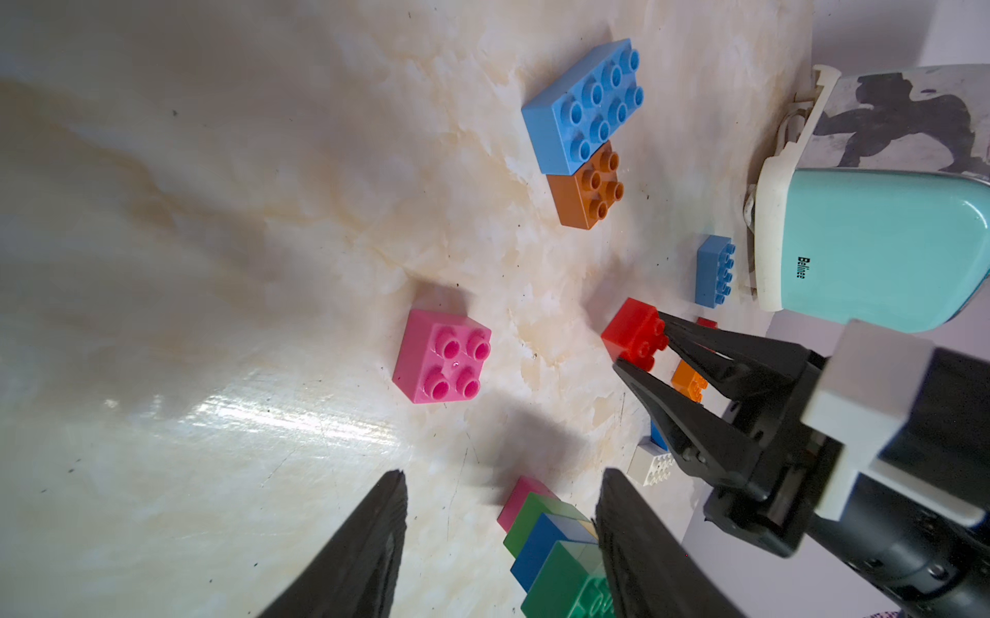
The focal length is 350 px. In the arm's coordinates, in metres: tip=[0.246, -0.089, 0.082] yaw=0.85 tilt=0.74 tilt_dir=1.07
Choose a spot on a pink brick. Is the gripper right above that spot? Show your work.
Pink brick: at (442, 356)
Where the gripper would land: (400, 396)
Offset right in the picture ≈ 0.012 m
Offset up in the picture ≈ 0.017 m
Picture right, in the arm's axes = (cos(yaw), sin(yaw)) = (cos(0.85), sin(0.85)) = (0.660, 0.751)
Picture up, in the arm's axes = (-sin(yaw), cos(yaw)) = (-0.751, 0.660)
Move = offset right × picture right + offset up × picture up = 0.012 × (0.660, 0.751) + 0.017 × (-0.751, 0.660) = (-0.005, 0.020) m
New position = tip + move = (0.246, -0.089) + (-0.005, 0.020) = (0.241, -0.069) m
Distance to move = √((-0.005)² + 0.020²) = 0.021 m
Lined up (within 0.02 m)? 0.021 ≥ 0.02, so no
